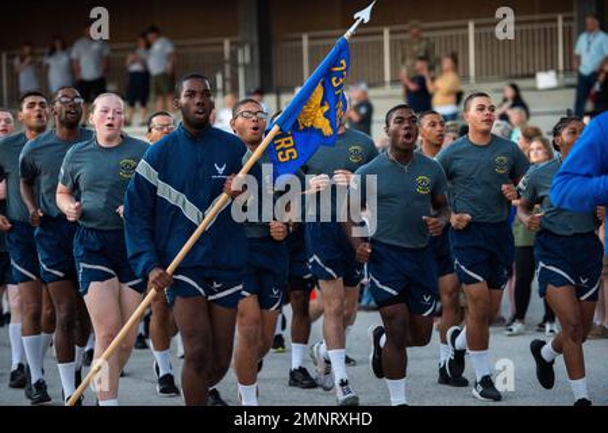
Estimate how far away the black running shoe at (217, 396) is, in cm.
985.9
